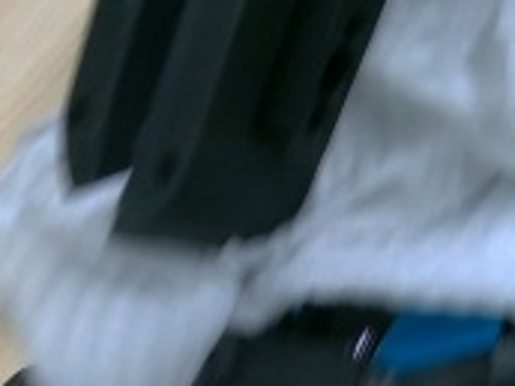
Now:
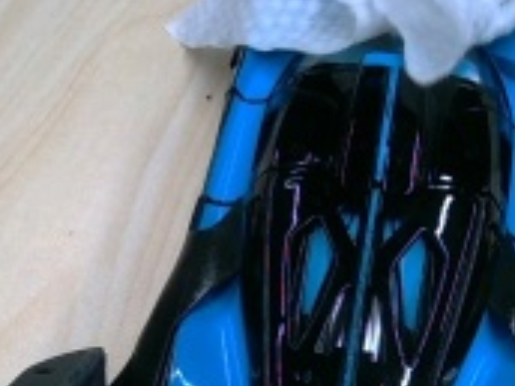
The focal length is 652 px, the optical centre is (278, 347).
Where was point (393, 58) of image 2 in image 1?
out of view
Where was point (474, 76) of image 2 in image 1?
out of view
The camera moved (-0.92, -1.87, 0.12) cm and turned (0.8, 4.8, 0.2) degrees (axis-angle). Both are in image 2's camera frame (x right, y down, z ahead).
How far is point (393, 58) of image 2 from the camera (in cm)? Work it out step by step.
In image 1: out of view, so can't triangulate
Depth ≈ 10.6 cm
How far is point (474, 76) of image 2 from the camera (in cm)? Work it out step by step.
In image 1: out of view, so can't triangulate
Depth ≈ 10.6 cm
